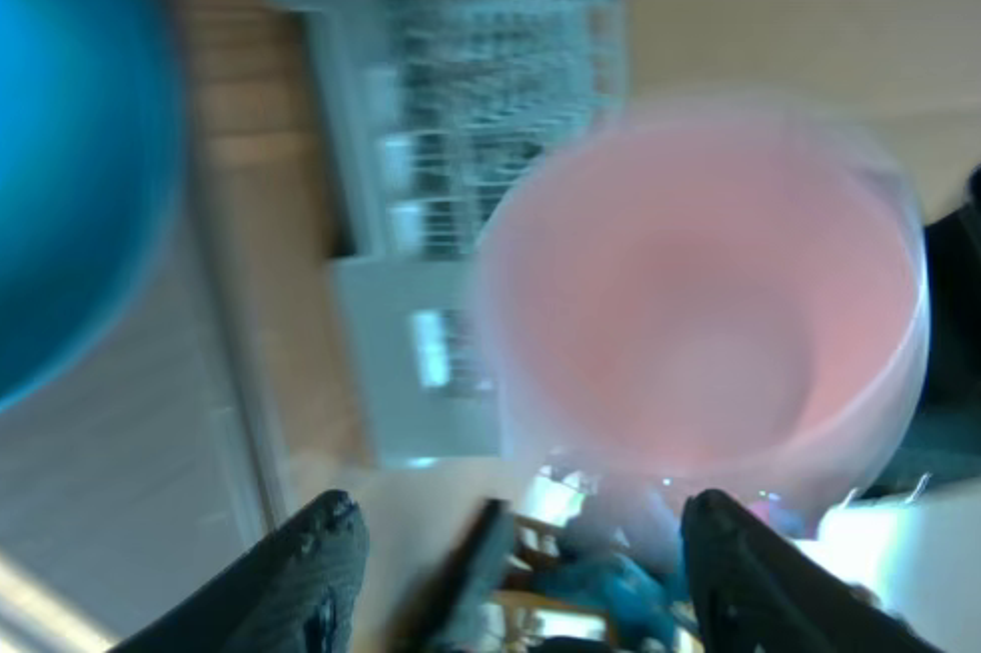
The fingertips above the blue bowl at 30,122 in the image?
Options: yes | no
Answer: no
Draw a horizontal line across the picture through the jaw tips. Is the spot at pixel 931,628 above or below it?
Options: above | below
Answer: below
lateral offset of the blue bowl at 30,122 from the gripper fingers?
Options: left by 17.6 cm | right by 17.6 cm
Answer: left by 17.6 cm
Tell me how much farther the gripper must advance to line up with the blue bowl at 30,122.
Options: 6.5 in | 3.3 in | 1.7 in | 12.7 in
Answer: 6.5 in
